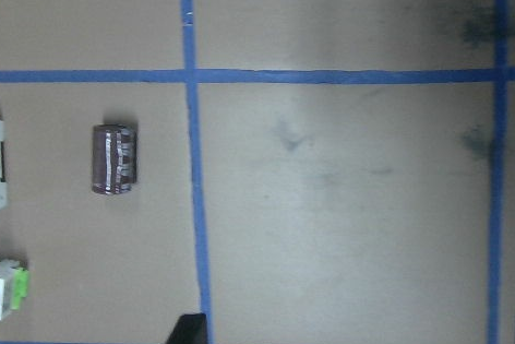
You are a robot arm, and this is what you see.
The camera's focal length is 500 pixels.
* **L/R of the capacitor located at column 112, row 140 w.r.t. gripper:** left
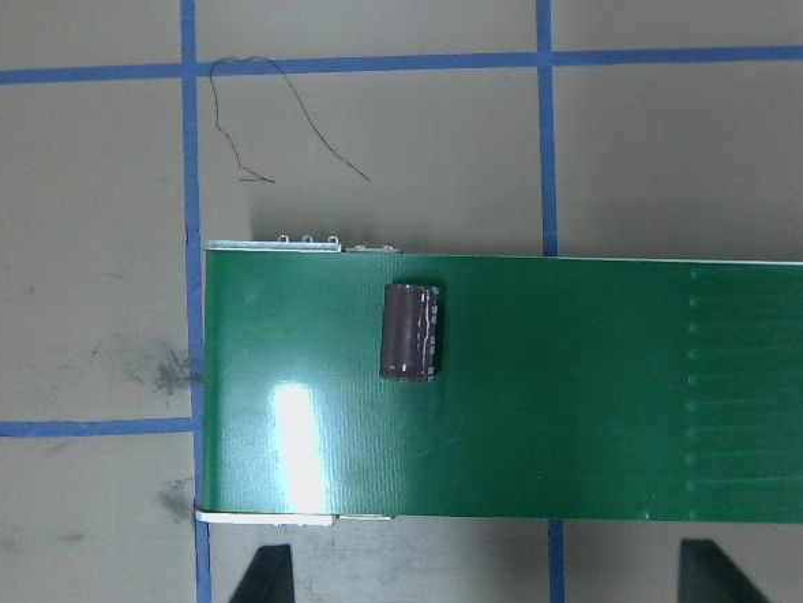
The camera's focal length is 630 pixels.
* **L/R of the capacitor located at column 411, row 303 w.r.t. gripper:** left
